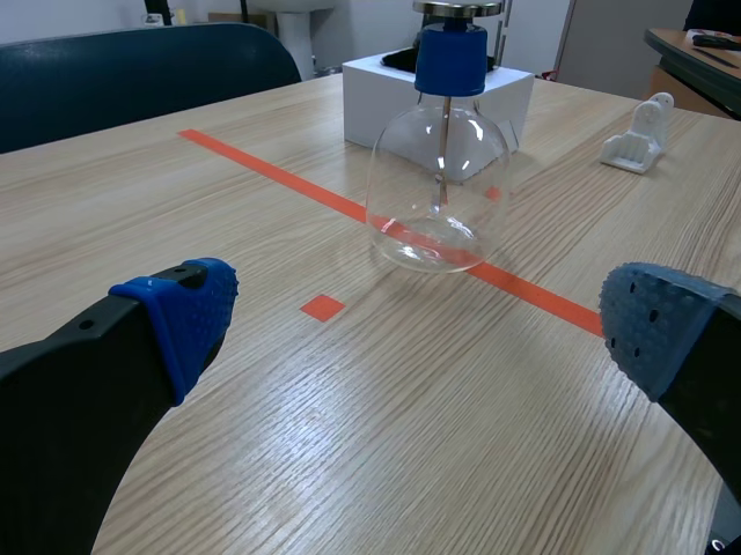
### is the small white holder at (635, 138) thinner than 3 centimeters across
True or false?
False

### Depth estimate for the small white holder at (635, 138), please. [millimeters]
Approximately 455 millimeters

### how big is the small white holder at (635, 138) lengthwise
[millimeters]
Approximately 81 millimeters

